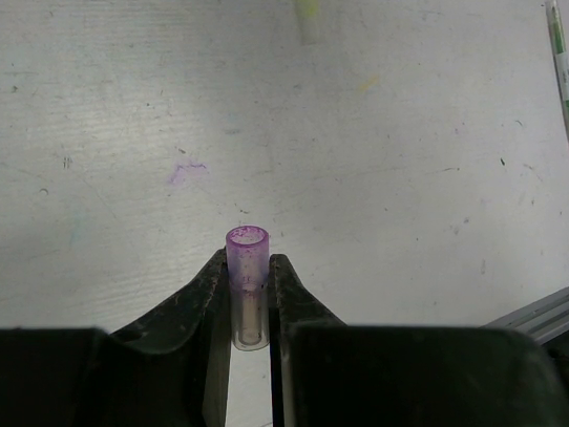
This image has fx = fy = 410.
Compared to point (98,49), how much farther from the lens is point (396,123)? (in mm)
108
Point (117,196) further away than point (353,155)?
no
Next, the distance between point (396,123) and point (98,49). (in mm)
225
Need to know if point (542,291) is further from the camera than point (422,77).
yes
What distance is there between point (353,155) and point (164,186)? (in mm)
146
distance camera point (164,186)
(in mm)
252
